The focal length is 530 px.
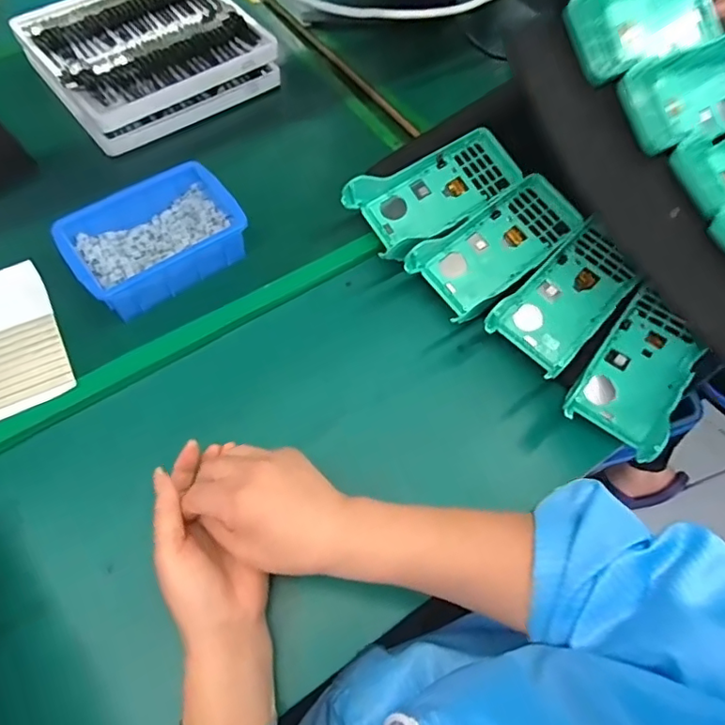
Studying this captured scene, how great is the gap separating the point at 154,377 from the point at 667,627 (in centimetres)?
41.8

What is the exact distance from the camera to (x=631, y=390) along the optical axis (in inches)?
18.59

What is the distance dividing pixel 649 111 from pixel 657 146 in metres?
0.03

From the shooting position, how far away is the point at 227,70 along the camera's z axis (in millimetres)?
592

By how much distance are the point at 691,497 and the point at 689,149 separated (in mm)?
820

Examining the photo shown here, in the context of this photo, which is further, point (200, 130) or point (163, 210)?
point (200, 130)

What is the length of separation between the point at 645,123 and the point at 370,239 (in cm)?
25.7

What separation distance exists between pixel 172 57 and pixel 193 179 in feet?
0.56

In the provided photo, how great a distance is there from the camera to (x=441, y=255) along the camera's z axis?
52.5 centimetres

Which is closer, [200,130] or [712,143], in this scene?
[712,143]

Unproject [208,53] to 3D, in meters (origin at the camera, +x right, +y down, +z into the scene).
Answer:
(-0.171, -0.344, 0.589)

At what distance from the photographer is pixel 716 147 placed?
46.4 centimetres

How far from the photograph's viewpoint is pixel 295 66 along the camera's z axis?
0.66 m

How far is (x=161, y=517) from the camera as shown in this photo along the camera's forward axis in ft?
1.18

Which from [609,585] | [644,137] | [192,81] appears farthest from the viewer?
[192,81]

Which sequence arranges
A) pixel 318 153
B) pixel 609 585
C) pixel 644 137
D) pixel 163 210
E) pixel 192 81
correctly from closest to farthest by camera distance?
pixel 609 585
pixel 644 137
pixel 163 210
pixel 192 81
pixel 318 153

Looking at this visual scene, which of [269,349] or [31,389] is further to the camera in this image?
[269,349]

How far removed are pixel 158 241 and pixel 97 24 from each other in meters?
0.30

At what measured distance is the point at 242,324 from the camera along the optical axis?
523 mm

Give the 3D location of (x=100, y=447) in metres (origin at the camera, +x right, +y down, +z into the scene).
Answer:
(-0.218, 0.071, 0.439)

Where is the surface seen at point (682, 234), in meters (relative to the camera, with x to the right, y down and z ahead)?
(0.256, -0.103, 0.424)

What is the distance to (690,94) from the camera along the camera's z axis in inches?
19.00

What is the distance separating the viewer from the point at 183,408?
19.15 inches
